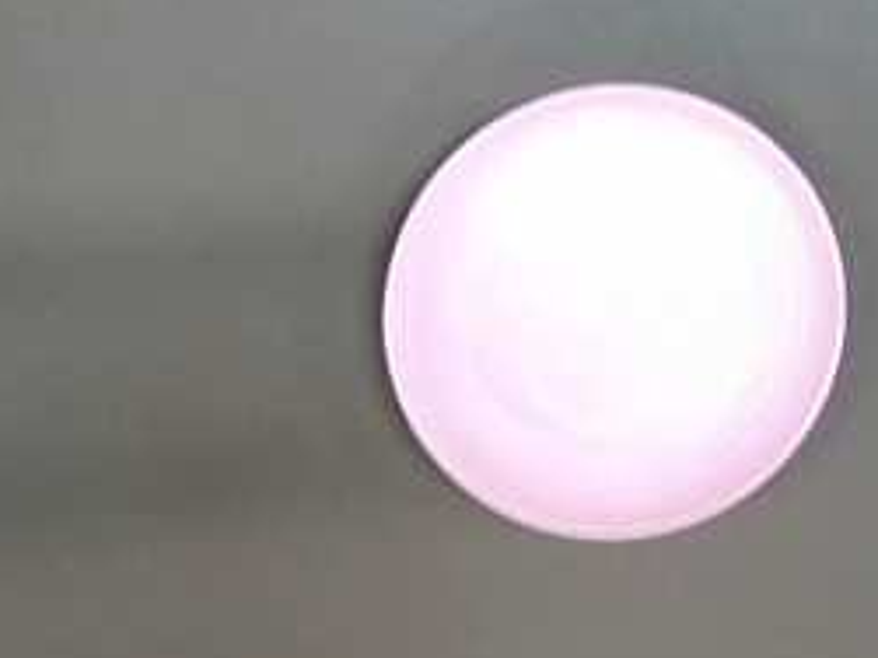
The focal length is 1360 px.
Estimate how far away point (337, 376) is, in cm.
61.1
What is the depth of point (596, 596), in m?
0.634
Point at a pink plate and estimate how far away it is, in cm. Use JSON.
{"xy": [613, 281], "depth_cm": 59.6}
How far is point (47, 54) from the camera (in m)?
0.582
